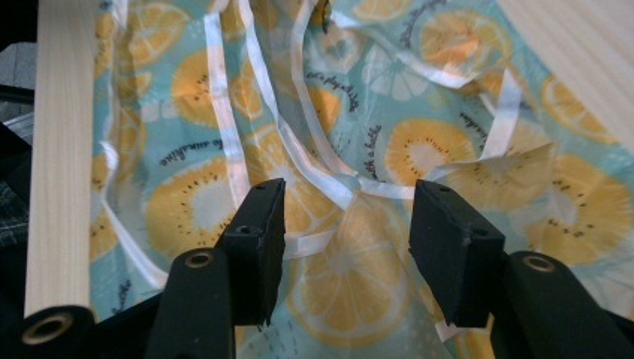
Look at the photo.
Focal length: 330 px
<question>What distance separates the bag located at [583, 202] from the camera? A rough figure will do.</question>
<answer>15 cm</answer>
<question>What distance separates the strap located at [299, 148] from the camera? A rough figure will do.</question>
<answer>18 cm</answer>
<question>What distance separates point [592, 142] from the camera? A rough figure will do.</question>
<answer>16 cm</answer>
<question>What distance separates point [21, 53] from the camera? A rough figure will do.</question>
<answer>132 cm</answer>
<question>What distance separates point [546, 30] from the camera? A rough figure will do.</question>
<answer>20 cm</answer>
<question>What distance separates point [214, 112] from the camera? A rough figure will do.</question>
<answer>21 cm</answer>
